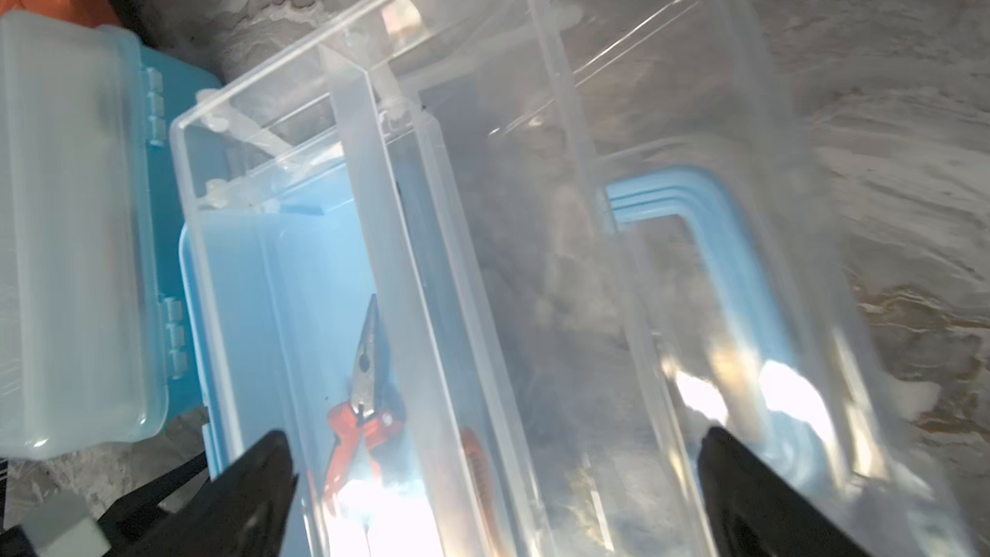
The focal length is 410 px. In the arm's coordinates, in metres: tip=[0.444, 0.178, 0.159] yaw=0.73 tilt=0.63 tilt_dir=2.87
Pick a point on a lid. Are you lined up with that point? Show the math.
Lid: pixel (49, 362)
Going straight down, the gripper lands at: (598, 336)
Gap right in the image ~ -0.306 m
Gap up in the image ~ -0.020 m
Image right, in the arm's axes = (cos(yaw), sin(yaw)) = (cos(0.73), sin(0.73)) = (0.745, 0.667)
Image up, in the arm's axes = (-sin(yaw), cos(yaw)) = (-0.667, 0.745)
Move = gap right * image right + gap up * image up = -0.306 * (0.745, 0.667) + (-0.020) * (-0.667, 0.745) = (-0.215, -0.219) m
Goal = tip + move = (0.444, 0.178) + (-0.215, -0.219) = (0.229, -0.041) m
Distance to move = sqrt((-0.215)**2 + (-0.219)**2) = 0.307 m
Lined up (within 0.02 m)? 0.307 >= 0.02, so no
